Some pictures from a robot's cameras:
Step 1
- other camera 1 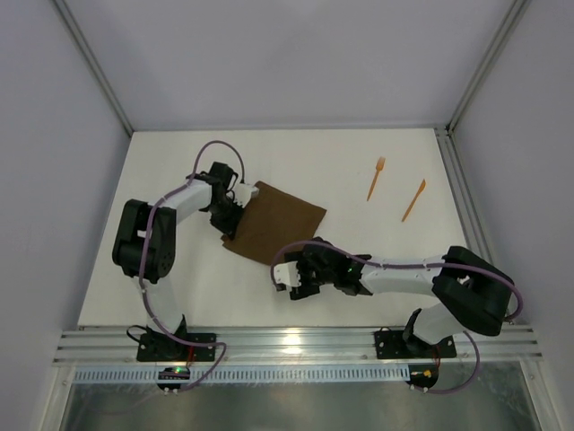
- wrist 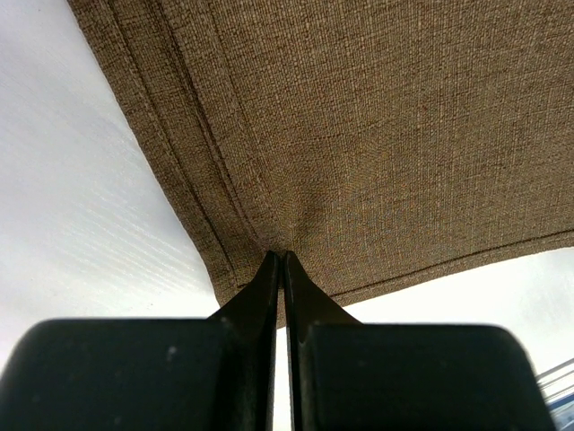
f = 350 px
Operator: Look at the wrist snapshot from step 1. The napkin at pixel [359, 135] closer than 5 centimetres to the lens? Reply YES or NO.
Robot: NO
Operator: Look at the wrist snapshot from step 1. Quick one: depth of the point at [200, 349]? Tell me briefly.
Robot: The depth is 3.2 centimetres.
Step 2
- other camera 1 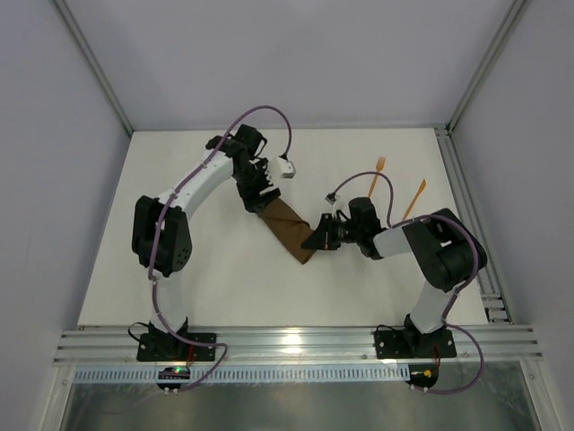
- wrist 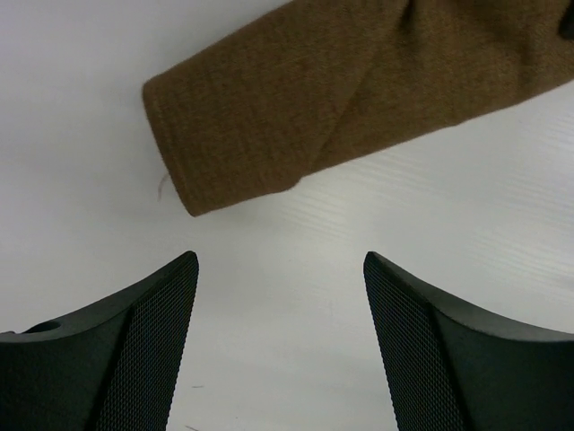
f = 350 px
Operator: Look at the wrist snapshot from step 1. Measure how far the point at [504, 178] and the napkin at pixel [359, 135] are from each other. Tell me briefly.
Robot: Around 7.1 centimetres.
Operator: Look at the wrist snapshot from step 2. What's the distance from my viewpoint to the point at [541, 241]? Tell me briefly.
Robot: Roughly 26.0 centimetres.
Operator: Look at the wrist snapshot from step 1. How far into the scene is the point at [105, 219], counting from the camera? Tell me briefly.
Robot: Roughly 12.8 centimetres from the viewpoint.
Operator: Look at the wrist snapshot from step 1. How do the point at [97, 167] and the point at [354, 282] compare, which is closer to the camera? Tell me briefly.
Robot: It looks like the point at [97, 167] is nearer.
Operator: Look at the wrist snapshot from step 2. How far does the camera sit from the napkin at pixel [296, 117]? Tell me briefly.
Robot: 18.6 centimetres, roughly.
